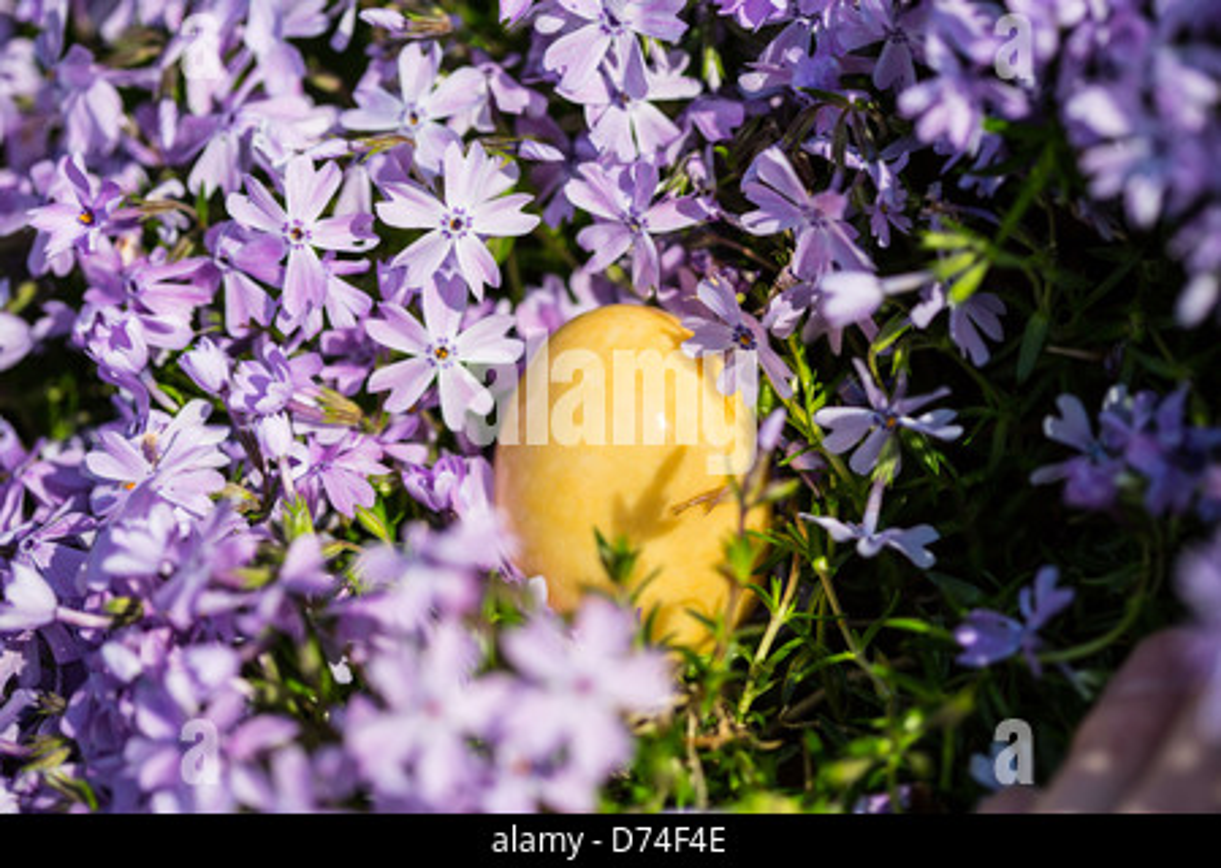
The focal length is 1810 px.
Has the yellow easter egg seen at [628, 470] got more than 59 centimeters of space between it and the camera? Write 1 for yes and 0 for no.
0
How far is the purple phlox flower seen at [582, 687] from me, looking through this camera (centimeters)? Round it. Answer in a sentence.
Along the camera's viewing axis, the purple phlox flower seen at [582, 687] is 20 centimeters out.
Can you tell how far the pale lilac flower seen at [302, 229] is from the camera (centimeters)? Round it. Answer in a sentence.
The pale lilac flower seen at [302, 229] is at a depth of 26 centimeters.
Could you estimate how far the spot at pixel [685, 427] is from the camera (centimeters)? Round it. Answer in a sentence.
Measured from the camera, the spot at pixel [685, 427] is 25 centimeters away.
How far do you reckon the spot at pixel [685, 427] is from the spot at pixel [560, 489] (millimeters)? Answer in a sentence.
The actual distance between the spot at pixel [685, 427] and the spot at pixel [560, 489] is close to 20 millimeters.
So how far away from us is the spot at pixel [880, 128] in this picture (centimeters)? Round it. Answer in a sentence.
In this image, the depth of the spot at pixel [880, 128] is roughly 26 centimeters.
